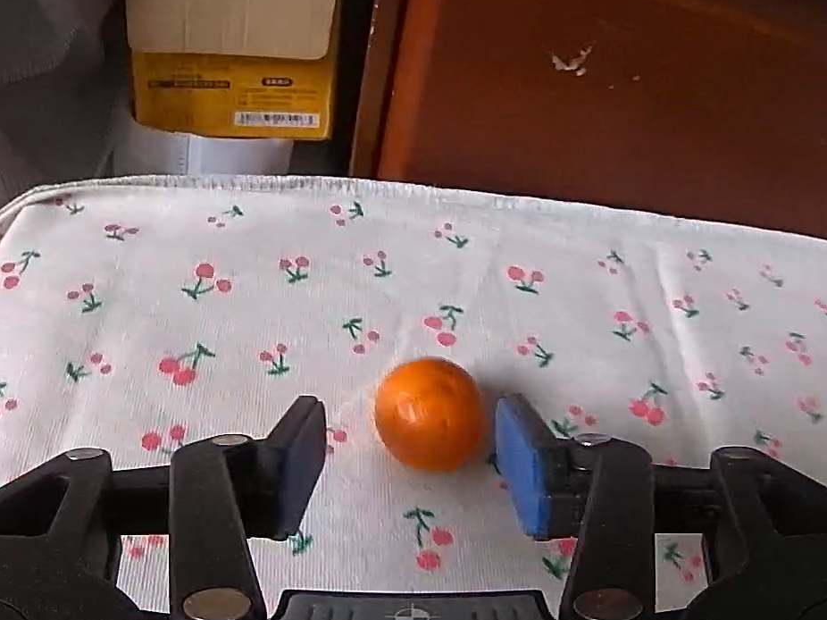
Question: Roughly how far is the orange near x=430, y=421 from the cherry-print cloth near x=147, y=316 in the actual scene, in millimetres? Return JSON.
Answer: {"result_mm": 101}

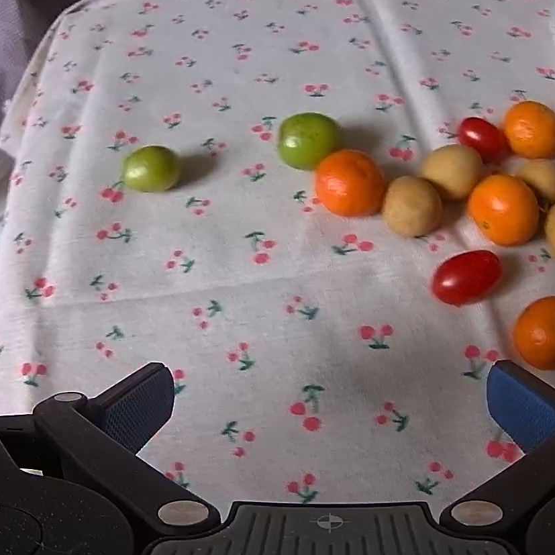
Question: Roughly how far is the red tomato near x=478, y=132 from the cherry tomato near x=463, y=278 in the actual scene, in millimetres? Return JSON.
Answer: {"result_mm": 88}

